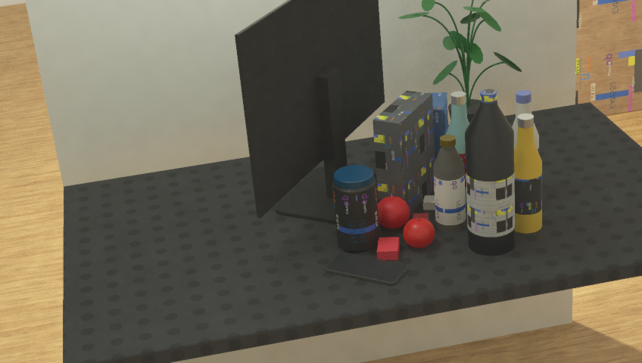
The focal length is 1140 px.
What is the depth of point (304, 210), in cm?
233.6
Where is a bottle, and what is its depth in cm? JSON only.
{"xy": [527, 178], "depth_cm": 214.4}
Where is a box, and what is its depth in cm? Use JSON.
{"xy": [405, 148], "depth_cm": 223.6}
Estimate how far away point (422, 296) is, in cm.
202.5
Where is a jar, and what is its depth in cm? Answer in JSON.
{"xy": [356, 208], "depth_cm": 213.5}
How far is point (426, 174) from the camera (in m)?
2.351
